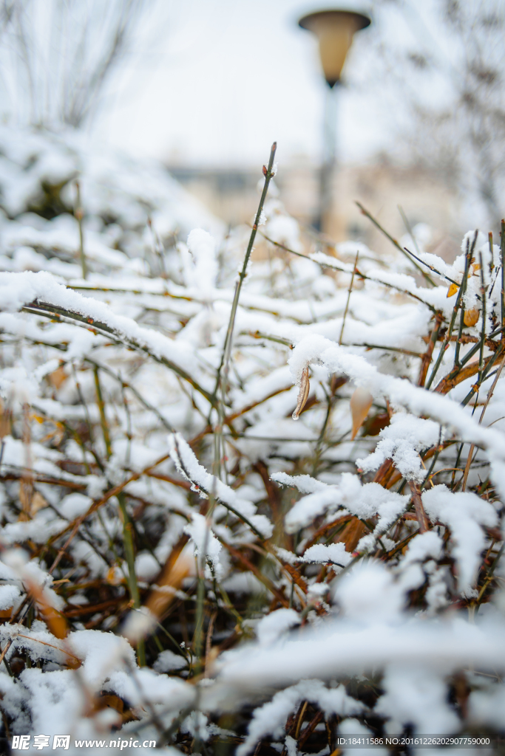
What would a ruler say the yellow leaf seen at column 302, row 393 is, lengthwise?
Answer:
3.8 centimetres
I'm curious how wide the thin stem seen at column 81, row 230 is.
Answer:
0.4 centimetres
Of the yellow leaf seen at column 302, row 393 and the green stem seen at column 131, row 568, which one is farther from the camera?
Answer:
the green stem
